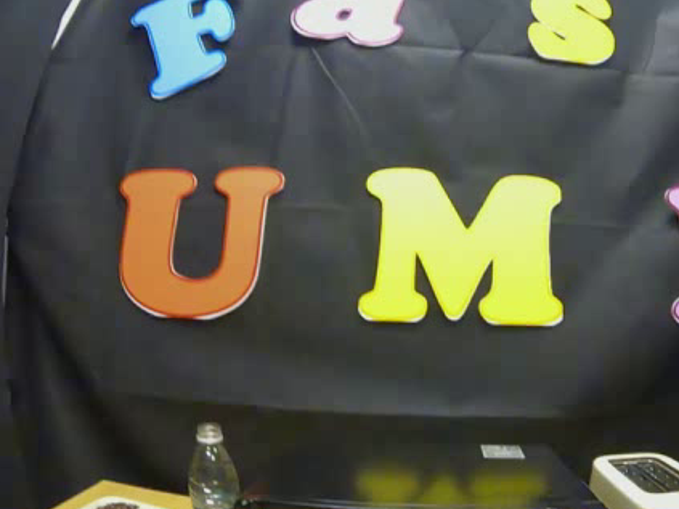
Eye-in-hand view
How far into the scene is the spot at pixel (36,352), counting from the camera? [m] ~0.840 m
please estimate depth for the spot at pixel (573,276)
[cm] ~74.3 cm
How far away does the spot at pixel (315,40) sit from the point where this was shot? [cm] ~89.9 cm
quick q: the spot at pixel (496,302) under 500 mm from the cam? No
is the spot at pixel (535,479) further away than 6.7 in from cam Yes
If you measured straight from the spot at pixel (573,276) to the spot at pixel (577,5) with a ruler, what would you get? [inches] ~26.3 in
